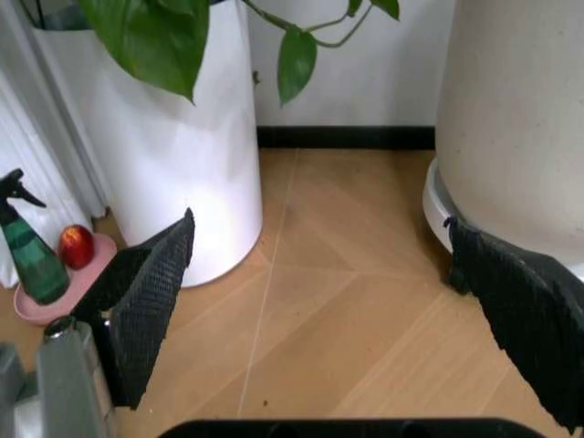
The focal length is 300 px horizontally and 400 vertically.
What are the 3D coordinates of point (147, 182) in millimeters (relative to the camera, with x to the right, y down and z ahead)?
(-256, -54, 534)

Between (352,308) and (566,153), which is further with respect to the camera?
(352,308)

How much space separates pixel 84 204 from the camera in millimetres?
785

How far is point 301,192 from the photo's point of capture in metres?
0.867

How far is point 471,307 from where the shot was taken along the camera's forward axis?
0.577 meters

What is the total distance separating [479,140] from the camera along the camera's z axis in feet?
1.568

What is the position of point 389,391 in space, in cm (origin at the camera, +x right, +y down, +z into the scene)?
(16.8, 21.2, 49.3)

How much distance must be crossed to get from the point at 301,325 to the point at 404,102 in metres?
0.626

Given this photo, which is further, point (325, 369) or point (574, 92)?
point (325, 369)

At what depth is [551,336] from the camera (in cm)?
7.7

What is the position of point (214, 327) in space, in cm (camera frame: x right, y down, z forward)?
(-15.0, 15.9, 60.2)

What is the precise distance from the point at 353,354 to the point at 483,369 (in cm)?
21.8

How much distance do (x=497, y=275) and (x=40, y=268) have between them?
32.39 inches

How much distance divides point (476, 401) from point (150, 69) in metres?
0.605

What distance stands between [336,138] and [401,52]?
10.59 inches

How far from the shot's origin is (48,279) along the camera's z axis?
2.149ft

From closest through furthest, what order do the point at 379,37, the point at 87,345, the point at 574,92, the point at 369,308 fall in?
the point at 87,345
the point at 574,92
the point at 369,308
the point at 379,37

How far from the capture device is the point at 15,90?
1.978 ft

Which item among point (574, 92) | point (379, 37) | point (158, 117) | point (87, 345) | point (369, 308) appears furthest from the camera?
point (379, 37)

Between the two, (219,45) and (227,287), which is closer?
(219,45)

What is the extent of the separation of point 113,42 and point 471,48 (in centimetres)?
51.2

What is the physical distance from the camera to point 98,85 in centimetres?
45.6

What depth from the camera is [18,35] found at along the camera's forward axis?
24.23 inches
